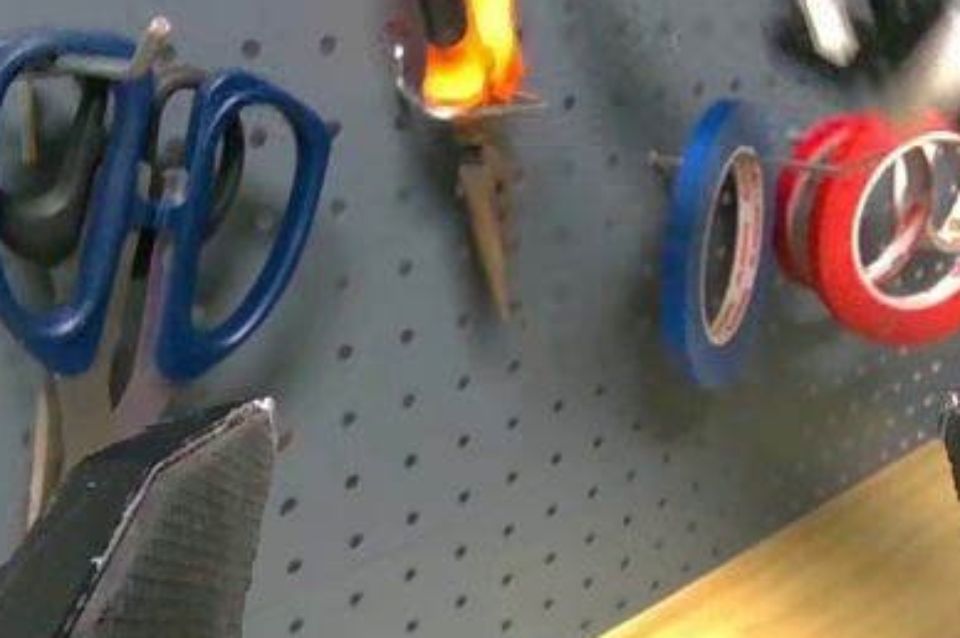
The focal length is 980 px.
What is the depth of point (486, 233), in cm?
33.0
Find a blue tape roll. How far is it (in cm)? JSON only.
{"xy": [723, 194], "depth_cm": 38.5}
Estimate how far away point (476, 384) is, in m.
0.359
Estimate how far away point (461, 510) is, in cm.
37.6
